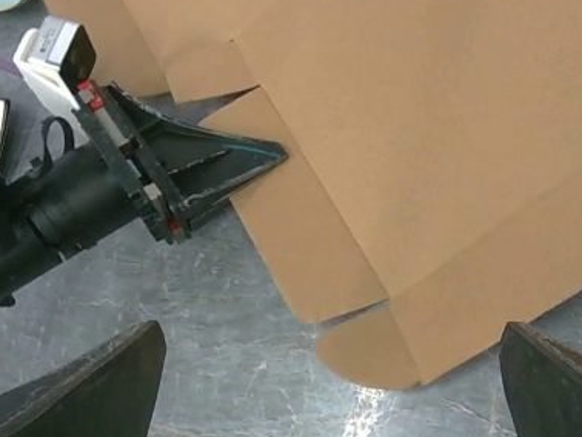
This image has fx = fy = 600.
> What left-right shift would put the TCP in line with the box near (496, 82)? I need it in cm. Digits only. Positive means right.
10.0
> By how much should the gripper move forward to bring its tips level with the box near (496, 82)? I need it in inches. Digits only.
9.1
